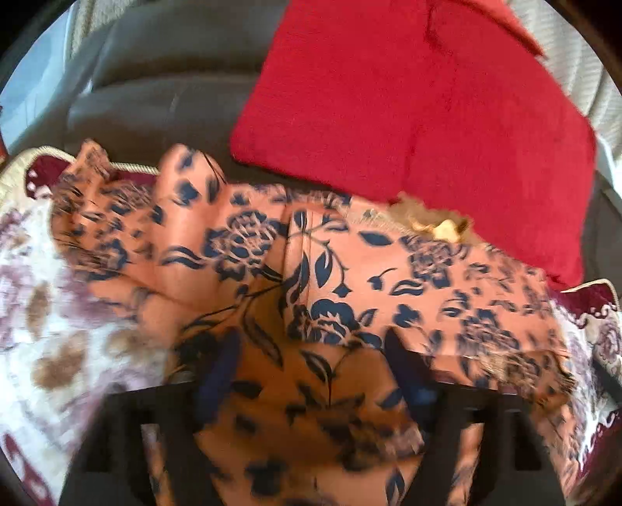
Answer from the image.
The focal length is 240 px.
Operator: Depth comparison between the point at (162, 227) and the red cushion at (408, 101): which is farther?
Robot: the red cushion at (408, 101)
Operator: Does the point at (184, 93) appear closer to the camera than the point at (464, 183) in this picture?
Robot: yes
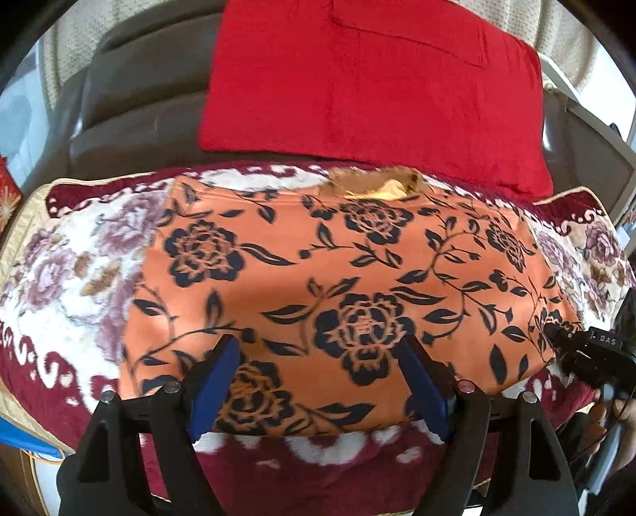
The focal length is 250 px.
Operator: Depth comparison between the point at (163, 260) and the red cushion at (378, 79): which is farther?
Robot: the red cushion at (378, 79)
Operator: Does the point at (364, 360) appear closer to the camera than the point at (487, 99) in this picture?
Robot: yes
